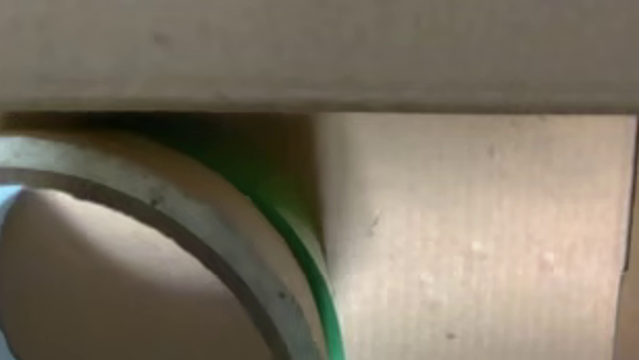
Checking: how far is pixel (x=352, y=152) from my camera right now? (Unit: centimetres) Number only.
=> 16.3
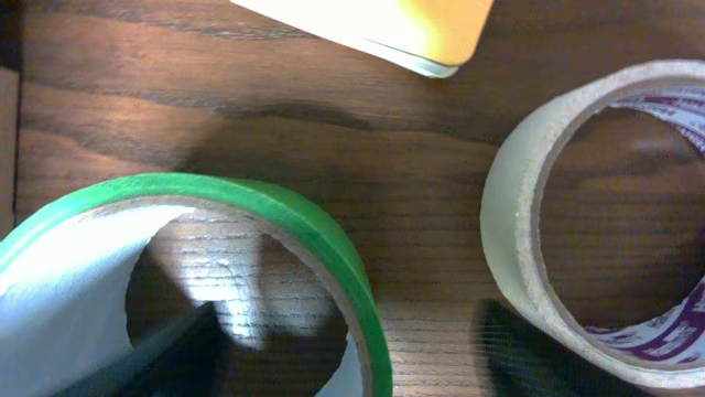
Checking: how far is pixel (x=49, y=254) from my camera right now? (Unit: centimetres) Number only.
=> 7.6
